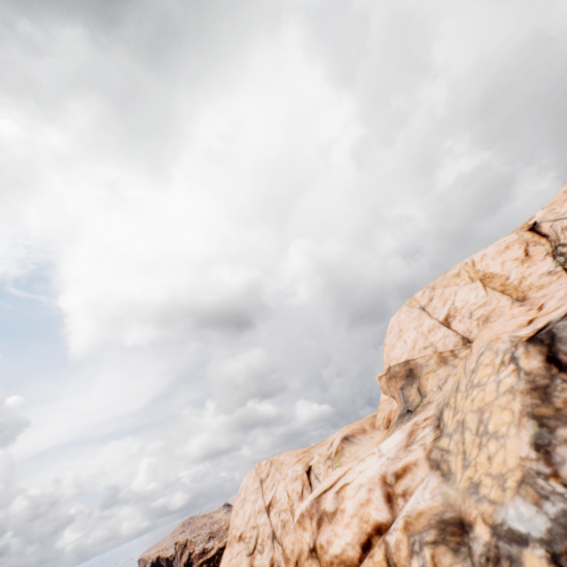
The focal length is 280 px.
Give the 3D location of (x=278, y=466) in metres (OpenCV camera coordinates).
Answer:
(-0.80, 30.17, 46.75)

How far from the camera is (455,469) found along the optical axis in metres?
11.7

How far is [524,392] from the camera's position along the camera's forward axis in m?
10.0

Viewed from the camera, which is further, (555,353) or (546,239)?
(546,239)

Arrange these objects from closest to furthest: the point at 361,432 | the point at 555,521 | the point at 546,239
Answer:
the point at 555,521, the point at 546,239, the point at 361,432

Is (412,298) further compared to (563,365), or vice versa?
(412,298)

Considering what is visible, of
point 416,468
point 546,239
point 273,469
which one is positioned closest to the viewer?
point 416,468

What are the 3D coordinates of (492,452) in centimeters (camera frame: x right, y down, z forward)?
(760, 615, 1033)

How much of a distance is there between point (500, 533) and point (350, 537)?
25.5ft

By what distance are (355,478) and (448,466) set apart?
16.7 ft

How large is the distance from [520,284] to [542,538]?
948 inches

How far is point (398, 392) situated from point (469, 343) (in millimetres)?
9535

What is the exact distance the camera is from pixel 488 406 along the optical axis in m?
11.2

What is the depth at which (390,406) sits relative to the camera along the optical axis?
3450 cm

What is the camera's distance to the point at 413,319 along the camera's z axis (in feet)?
126

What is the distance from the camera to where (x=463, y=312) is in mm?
31969

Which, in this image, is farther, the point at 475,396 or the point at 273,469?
the point at 273,469

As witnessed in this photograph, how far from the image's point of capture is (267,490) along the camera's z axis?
46.0 metres

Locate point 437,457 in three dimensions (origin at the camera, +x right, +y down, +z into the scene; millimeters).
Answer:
(6964, 7887, 12844)

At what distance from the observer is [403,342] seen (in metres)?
37.8

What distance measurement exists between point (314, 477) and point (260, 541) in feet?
54.3

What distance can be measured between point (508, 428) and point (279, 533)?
1709 inches

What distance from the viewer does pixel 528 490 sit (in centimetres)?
855
